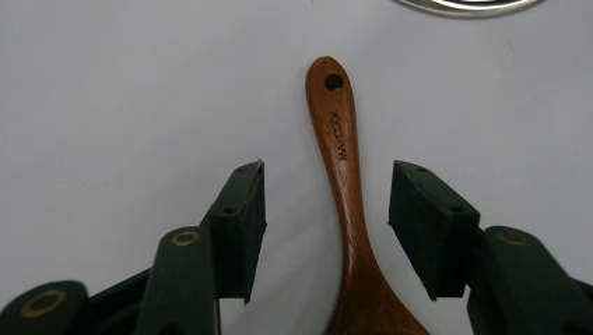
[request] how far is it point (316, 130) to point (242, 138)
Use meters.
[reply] 0.040
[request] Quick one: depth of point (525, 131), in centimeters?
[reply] 15.2
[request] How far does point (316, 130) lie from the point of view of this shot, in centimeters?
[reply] 14.9
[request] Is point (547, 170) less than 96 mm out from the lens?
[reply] No.
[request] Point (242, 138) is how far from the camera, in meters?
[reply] 0.160
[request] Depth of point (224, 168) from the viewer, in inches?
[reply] 6.1
